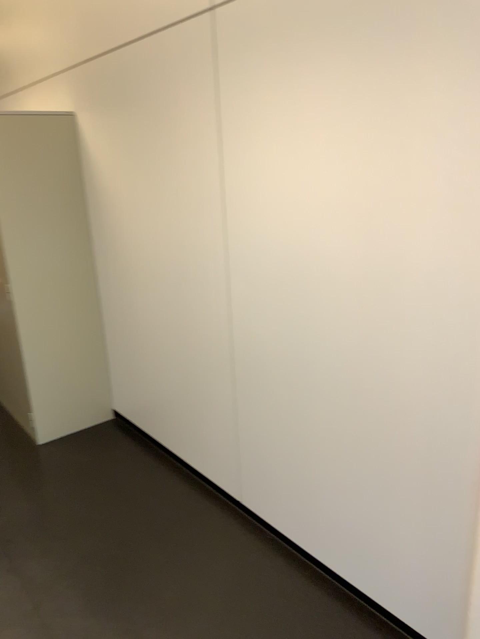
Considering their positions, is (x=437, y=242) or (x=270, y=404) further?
(x=270, y=404)

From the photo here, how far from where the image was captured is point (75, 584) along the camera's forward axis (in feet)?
6.99

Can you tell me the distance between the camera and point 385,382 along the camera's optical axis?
5.43 feet

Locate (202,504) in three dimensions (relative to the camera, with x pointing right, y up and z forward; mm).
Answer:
(-178, -939, 2594)

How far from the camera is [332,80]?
5.14 feet

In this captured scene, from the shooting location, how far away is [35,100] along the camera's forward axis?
3406 mm

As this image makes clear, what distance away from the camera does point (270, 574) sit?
2.14 meters

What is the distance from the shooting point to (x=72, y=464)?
3.00 metres

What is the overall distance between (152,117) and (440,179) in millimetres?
1481

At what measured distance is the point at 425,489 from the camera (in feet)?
5.30

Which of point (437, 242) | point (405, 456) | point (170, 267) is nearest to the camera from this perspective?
point (437, 242)

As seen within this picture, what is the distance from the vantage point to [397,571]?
178cm

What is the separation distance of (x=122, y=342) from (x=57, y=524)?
1.10 m

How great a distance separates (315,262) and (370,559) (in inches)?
42.0

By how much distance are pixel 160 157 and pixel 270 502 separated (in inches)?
63.6

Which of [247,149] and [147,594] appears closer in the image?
[247,149]

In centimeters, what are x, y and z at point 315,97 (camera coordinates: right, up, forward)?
(23, 66, 163)

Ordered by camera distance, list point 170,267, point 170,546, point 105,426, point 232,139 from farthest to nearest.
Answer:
point 105,426
point 170,267
point 170,546
point 232,139

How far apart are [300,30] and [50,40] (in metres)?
2.08

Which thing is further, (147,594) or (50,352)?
(50,352)

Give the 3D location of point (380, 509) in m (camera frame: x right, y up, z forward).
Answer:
(0.47, -0.66, 1.78)

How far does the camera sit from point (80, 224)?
10.4ft

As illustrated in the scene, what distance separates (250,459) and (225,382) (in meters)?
0.36
